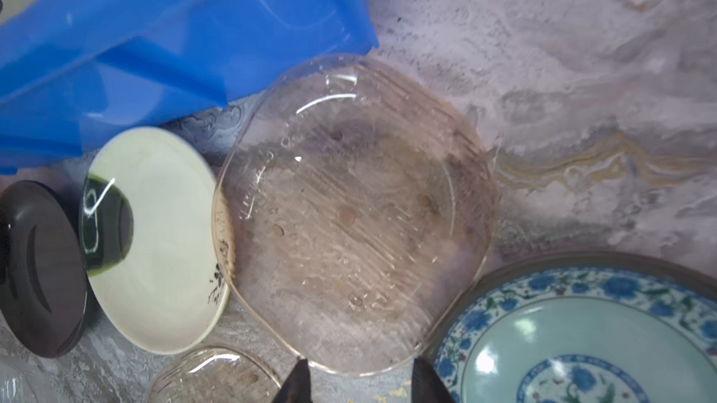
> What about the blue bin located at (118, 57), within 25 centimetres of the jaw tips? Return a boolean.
True
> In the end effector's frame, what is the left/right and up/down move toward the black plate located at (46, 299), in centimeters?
left by 30.0, down by 9.0
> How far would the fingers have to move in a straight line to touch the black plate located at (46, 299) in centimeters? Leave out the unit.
34.0
